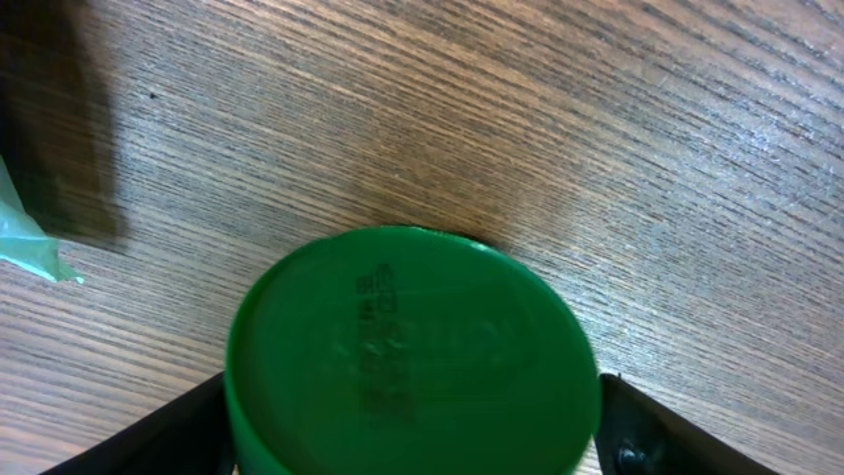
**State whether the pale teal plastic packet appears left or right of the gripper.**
left

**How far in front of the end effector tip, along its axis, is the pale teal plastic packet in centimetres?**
1.5 centimeters

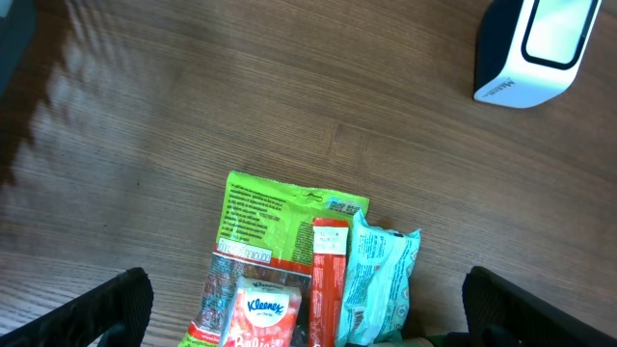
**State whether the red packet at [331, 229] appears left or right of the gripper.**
right

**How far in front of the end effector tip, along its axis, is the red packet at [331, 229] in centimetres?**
16.6 centimeters

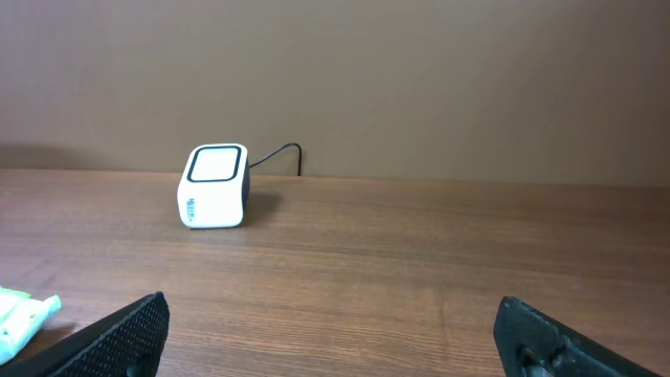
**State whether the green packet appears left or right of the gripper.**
left

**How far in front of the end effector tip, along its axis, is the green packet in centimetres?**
17.1 centimeters

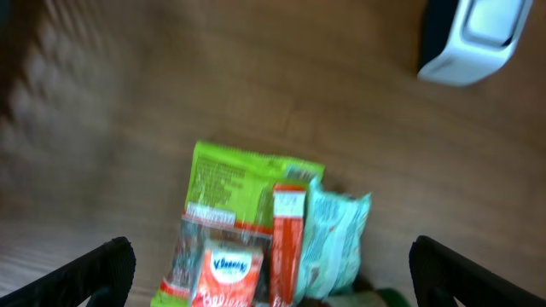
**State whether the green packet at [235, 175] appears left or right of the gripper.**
left

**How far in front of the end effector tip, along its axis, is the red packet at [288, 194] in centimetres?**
16.4 centimeters

